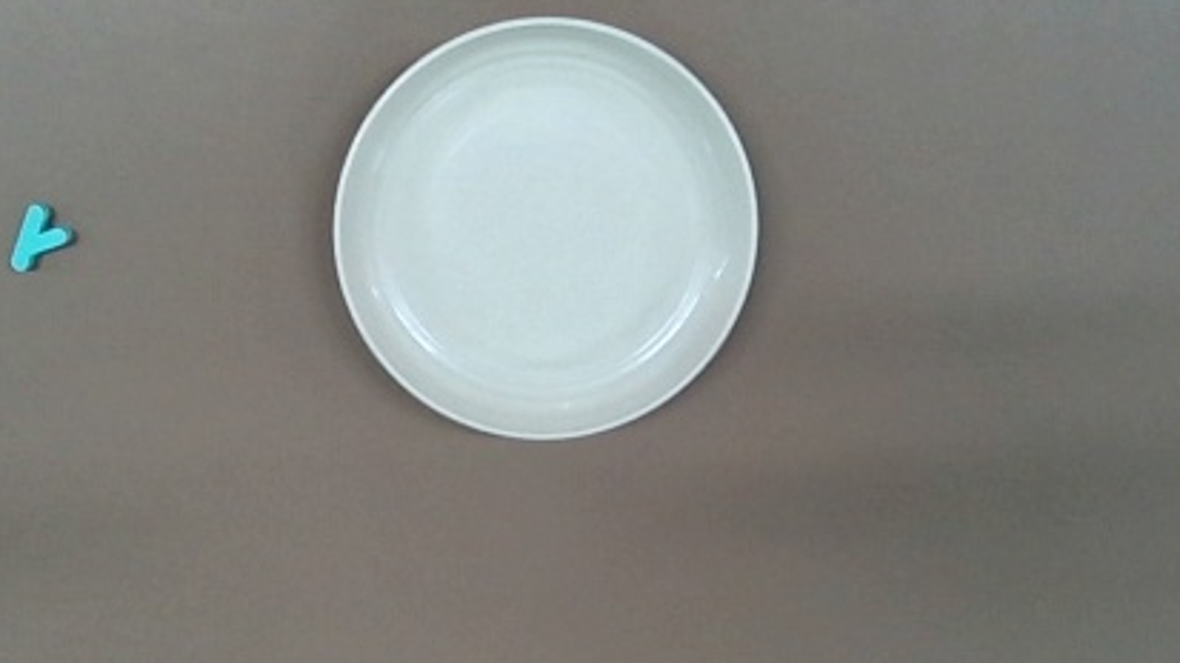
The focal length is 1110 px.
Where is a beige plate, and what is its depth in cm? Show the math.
Location: (544, 224)
Edge pixels: (332, 230), (758, 230)
Apparent size = 758 - 332 = 426 px
Actual size ≈ 20.0 cm
Distance = focal length × actual size / apparent size = 1110 × 20.0 / 426 = 52.1 cm
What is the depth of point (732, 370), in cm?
56.0
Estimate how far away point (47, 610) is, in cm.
60.5
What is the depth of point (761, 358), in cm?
55.8
